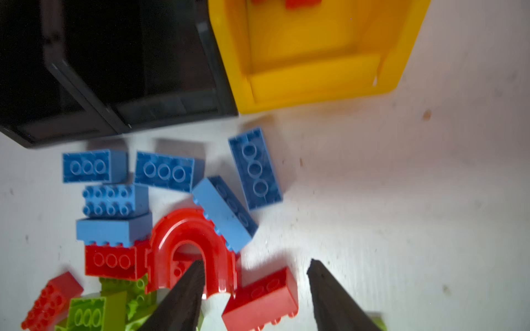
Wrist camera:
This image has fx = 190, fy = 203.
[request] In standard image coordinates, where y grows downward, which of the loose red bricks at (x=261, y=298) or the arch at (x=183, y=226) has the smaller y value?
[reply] the arch
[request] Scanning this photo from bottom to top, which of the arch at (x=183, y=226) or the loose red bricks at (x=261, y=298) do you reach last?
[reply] the arch
